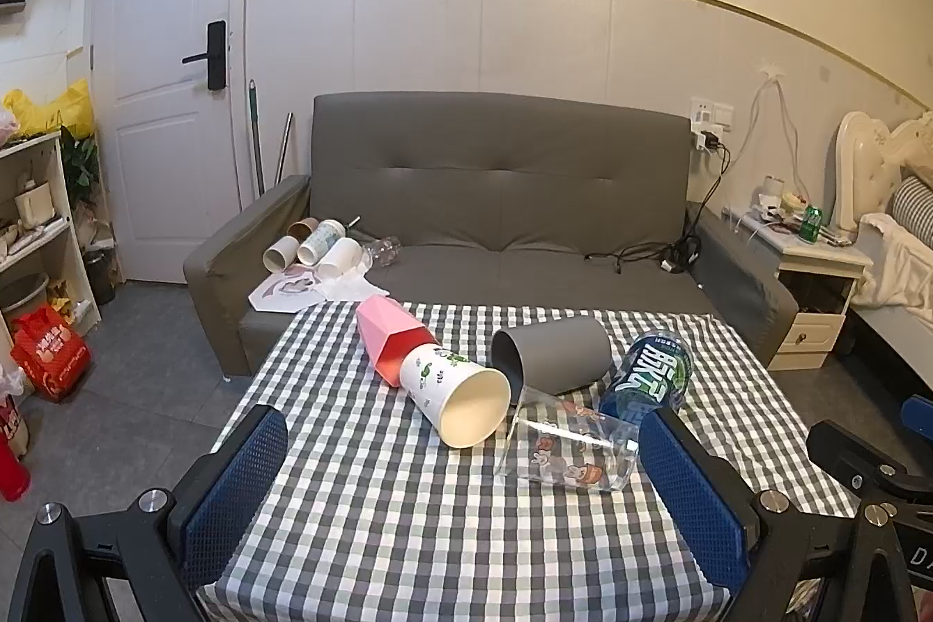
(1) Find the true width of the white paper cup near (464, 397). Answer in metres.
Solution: Around 0.061 metres, I'd say.
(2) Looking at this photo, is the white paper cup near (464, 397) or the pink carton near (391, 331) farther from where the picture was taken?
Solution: The pink carton.
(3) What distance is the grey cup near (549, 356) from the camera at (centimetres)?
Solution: Approximately 36.0 centimetres.
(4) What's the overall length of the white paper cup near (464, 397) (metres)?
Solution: Roughly 0.093 metres.
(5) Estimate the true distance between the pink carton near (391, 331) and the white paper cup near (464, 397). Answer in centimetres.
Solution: Looks like 10.0 centimetres.
